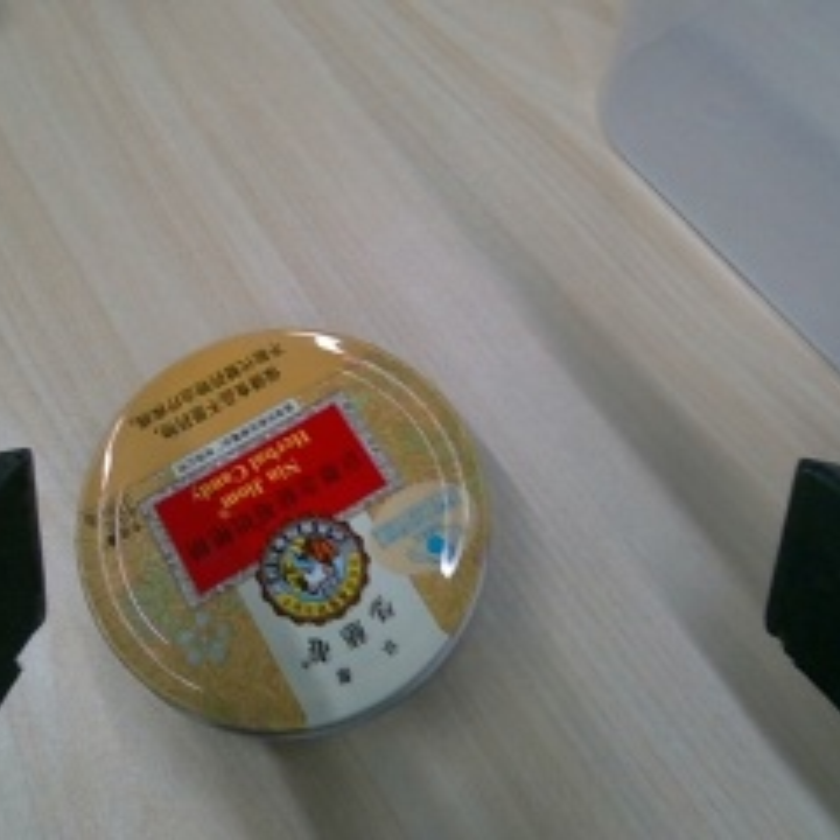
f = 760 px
### Set the gripper width for the round tin: how wide is it?
a) 2.7 inches
b) 1.7 inches
c) 4.3 inches
d) 1.1 inches
a) 2.7 inches

### Checking: how far is the red label seen at (309, 474) from the round tin seen at (285, 523)?
0.4 inches.

